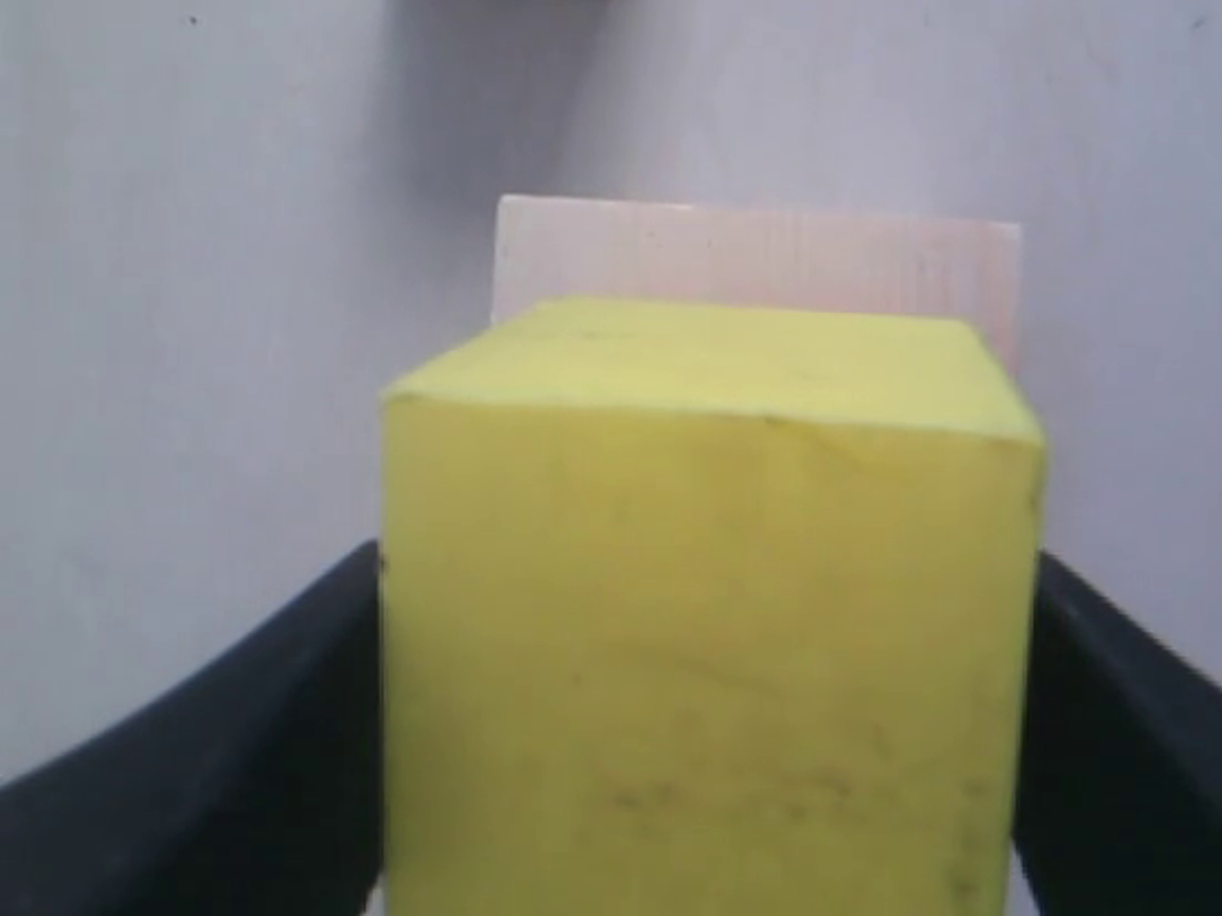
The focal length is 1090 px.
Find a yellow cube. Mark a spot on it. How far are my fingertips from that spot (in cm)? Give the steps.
Where the fingertips would meet: pixel (720, 625), depth ≈ 12.0 cm
Yellow cube: pixel (713, 548), depth ≈ 8.5 cm
Ahead = object depth − fingertip depth = 8.5 − 12.0 = -3.5 cm
Right of the fingertips ≈ -0.1 cm
Down from the fingertips ≈ -1.5 cm
Total distance = √(ahead² + right² + down²) = √((-3.5)² + (-0.1)² + (-1.5)²) = 3.8 cm
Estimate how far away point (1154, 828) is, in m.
0.068
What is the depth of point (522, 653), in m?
0.087
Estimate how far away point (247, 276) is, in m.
0.247
